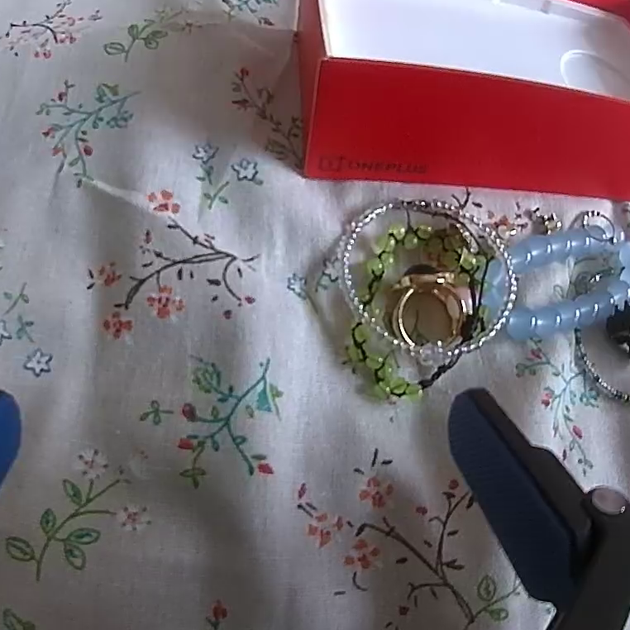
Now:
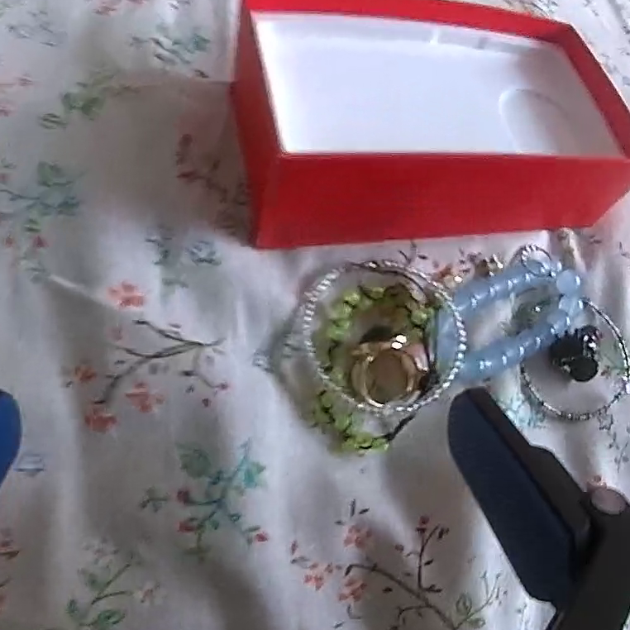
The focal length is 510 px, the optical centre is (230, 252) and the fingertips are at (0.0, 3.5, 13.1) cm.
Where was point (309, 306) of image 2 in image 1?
[352, 235]
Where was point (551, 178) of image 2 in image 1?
[611, 127]
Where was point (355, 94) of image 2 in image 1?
[411, 34]
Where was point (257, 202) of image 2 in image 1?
[307, 126]
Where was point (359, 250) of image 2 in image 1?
[410, 190]
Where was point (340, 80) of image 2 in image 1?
[397, 19]
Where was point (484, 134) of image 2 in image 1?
[540, 75]
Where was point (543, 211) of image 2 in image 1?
[605, 173]
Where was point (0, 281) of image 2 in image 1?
[42, 184]
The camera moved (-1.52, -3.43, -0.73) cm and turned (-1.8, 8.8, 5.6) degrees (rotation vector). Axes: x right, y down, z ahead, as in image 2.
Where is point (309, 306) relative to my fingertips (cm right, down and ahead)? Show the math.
Same point in image 1: (352, 235)
Lens distortion: small
Corrected for the turn = (352, 235) rotated by (1.8, -8.8, -5.6) degrees = (269, 212)
Shift in y = 212 − 306 = -94 px
Pixels from centre = 212 − 252 = -40 px
Depth = (focal length × move down − pixels from centre × move ahead) / shift = (510 × (-3.43) − (-40) × (-0.73)) / (-94) = (-1749.3 − 29.2) / (-94) = -1778.5 / (-94) = 18.9 cm
Right of the camera = (x − centre x) × depth / focal length = (309 − 230) × 18.9 / 510 = 2.9 cm
Down from the camera = (y − centre y) × depth / focal length = (306 − 252) × 18.9 / 510 = 2.0 cm
Offset = (right, down, depth) − fingertips = (2.9, 2.0, 18.9) − (0.0, 3.5, 13.1) = (2.9, -1.5, 5.8) cm
Would the fingertips close on that exact spot? no
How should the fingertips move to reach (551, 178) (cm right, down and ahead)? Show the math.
Same point in image 1: (611, 127)
Lens distortion: too large to triangulate
Depth by eye ≈ 17.0 cm
Right of the camera ≈ 12.7 cm
Down from the camera ≈ -2.9 cm
Offset = (right, down, depth) − fingertips = (12.7, -2.9, 17.0) − (0.0, 3.5, 13.1) = (12.7, -6.4, 3.9) cm
Would the fingertips close on that exact spot? no
